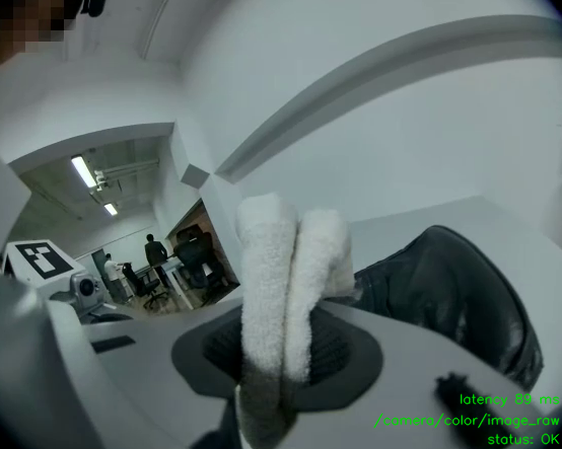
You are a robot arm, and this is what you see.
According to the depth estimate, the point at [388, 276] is 0.210 meters from the camera.
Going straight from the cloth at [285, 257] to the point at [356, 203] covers 0.833 meters.
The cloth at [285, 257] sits 0.079 meters from the camera.
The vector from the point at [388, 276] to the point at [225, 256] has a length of 2.157 meters.
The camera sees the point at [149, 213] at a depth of 4.365 meters.
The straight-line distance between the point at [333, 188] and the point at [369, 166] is 0.237 meters.
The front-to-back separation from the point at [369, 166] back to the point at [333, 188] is 0.169 meters.
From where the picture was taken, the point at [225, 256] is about 2.099 meters away.
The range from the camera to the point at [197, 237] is 1.768 meters.
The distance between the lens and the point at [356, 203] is 0.789 meters.
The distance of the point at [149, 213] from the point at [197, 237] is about 4.411 meters.
